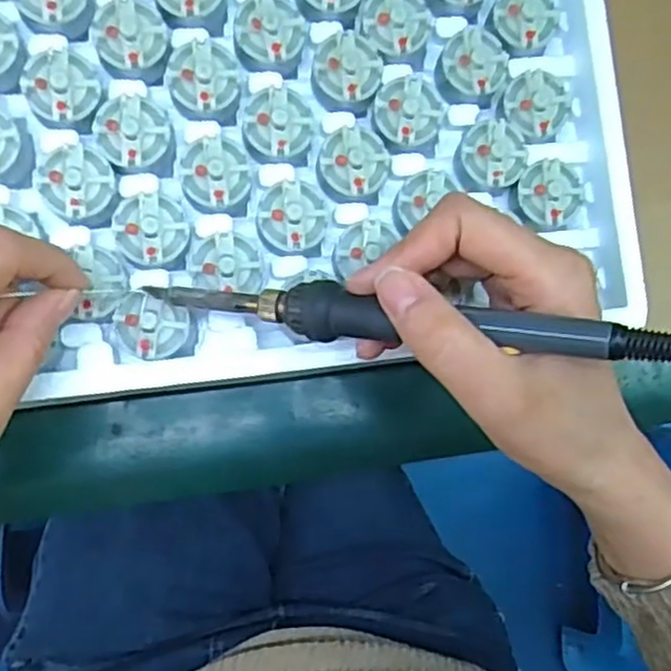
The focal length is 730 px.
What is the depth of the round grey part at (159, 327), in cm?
30.5
